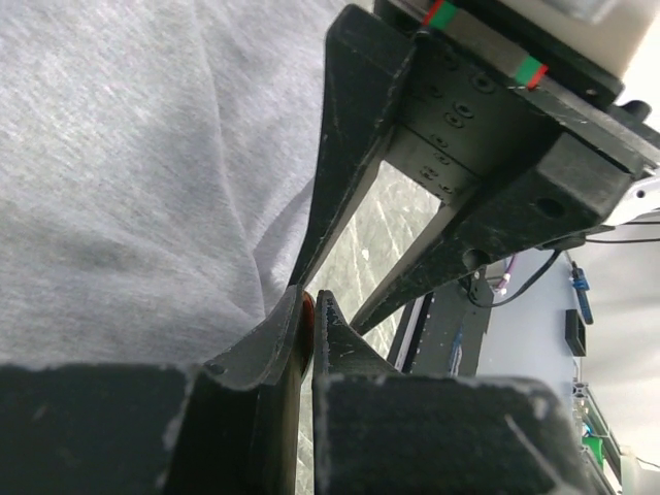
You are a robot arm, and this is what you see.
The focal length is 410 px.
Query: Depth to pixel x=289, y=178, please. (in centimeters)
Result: It's 30.2 cm away.
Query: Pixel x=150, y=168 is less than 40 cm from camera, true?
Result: yes
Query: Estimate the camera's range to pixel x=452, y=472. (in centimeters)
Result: Pixel x=452, y=472 sits about 2.9 cm away.
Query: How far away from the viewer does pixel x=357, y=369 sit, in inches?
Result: 3.0 in.
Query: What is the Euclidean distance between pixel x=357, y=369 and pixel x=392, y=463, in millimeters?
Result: Straight line: 48 mm.
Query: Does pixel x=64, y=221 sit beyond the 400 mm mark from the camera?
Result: no
